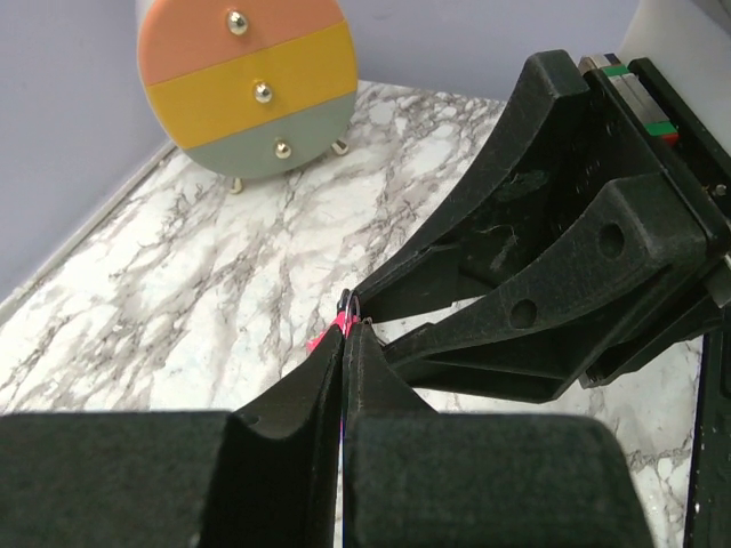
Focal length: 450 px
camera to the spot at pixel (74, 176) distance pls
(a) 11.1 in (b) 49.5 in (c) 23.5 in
c
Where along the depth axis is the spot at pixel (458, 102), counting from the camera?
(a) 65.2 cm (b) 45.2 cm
a
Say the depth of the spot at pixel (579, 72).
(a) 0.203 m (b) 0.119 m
b
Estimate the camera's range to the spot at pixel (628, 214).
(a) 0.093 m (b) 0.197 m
a
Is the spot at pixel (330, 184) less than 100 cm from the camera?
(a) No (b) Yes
b
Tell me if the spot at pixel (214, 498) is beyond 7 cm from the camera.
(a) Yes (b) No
b
